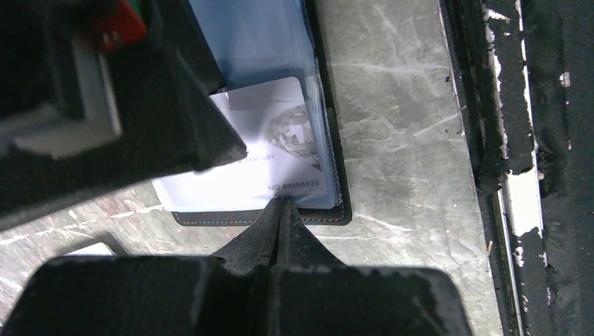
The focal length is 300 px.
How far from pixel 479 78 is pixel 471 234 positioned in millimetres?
68

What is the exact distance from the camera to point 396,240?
0.477 ft

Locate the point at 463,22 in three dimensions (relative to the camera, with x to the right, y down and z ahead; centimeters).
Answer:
(5.6, -4.9, 10.0)

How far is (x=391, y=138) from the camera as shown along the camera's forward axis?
0.408ft

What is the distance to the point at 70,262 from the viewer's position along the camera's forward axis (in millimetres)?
34

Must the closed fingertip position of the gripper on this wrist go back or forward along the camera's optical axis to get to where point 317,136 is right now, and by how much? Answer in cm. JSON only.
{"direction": "back", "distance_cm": 2.2}

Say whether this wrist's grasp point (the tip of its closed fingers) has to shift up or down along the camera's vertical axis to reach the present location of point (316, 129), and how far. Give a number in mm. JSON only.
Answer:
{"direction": "up", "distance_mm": 34}

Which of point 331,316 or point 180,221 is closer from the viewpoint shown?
point 331,316

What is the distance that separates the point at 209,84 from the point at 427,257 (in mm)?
126

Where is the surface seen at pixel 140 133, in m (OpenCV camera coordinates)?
(-0.026, -0.006, 0.049)

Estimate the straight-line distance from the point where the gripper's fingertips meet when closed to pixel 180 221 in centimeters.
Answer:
7.4

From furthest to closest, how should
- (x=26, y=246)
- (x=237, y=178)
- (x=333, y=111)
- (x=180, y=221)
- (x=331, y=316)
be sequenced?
(x=26, y=246) > (x=180, y=221) > (x=237, y=178) > (x=333, y=111) > (x=331, y=316)

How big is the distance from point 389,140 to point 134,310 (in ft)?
0.37

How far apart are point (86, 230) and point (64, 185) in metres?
0.22

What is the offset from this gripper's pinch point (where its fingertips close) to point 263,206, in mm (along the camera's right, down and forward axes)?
(-11, 1, 4)

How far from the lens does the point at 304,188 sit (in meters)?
0.14

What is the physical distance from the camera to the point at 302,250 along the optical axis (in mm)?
83

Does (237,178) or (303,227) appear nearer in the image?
(303,227)

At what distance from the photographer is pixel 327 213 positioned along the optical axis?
148mm

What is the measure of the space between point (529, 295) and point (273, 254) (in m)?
0.13

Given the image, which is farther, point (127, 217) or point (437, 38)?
point (127, 217)

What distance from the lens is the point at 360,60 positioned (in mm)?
115

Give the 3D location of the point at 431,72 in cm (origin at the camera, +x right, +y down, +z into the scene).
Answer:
(4.9, -3.5, 10.9)

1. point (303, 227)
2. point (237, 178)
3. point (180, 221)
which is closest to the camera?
point (303, 227)

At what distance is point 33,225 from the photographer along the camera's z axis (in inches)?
9.53

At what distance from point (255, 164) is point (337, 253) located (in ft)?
0.21

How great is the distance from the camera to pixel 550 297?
0.13 metres
